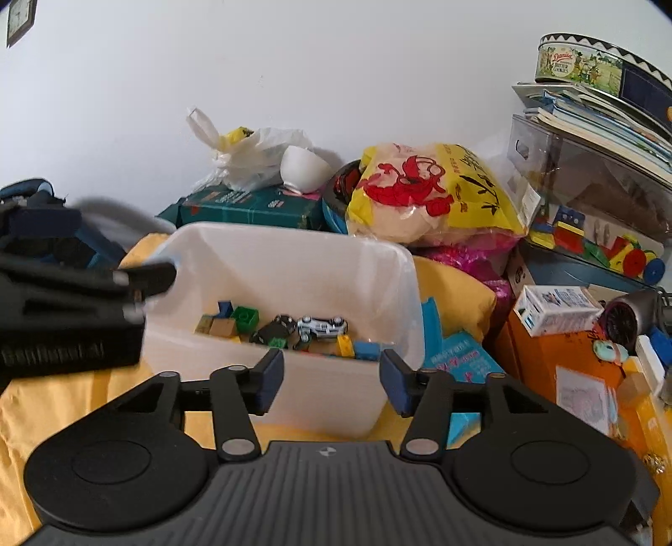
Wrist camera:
Estimate depth: point (x=349, y=371). (Unit: inches) Format: JSON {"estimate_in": 8.1}
How far off is point (x=452, y=64) from point (x=288, y=80)? (Unit: inches) Format: JSON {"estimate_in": 12.8}
Please report the distance between the lens and point (x=451, y=80). (Unit: inches) Format: JSON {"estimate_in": 18.5}
I'm wondering how far point (x=451, y=80) is from point (x=143, y=369). (Unit: inches) Format: JSON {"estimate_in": 27.1}
Compute the norm of the vector from point (x=207, y=271) to point (x=246, y=67). (Unit: inches) Format: JSON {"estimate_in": 18.4}
